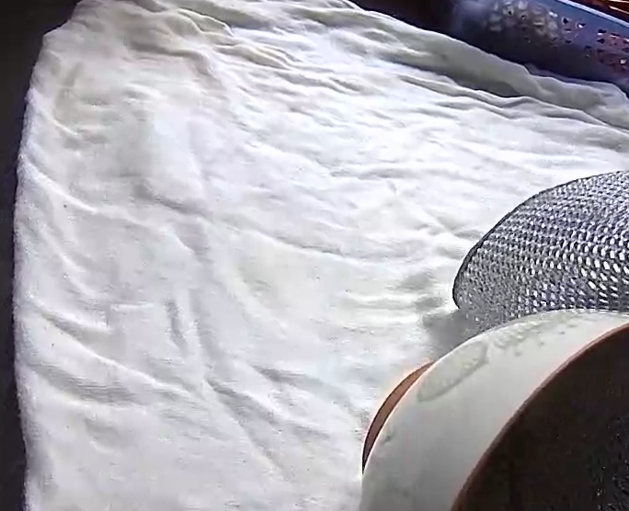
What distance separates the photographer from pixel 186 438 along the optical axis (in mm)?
192

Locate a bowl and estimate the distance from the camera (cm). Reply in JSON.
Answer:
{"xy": [445, 424], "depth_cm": 12.2}

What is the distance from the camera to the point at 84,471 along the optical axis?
0.580ft

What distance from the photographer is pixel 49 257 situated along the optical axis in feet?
0.71

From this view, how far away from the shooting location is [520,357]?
0.407 ft

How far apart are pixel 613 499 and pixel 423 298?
12.8cm

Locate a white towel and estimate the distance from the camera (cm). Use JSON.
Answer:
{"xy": [224, 230], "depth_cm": 24.2}

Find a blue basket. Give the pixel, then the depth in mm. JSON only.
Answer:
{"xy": [558, 18], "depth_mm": 341}

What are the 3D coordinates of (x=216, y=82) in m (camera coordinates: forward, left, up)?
(0.291, 0.043, 0.076)

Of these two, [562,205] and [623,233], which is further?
[562,205]

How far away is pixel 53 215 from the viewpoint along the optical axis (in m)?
0.23

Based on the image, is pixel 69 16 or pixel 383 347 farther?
pixel 69 16

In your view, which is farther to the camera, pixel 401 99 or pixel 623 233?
pixel 401 99

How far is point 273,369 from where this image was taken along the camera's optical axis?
0.21 m

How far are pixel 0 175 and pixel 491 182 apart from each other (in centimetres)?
20.2

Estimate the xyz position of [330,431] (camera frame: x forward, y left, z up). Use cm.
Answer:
(20.7, -0.5, -5.4)

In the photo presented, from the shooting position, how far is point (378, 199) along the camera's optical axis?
0.889ft

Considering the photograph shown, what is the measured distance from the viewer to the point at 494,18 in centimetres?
34.5

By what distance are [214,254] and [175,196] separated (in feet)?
0.09

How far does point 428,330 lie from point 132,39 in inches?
7.18
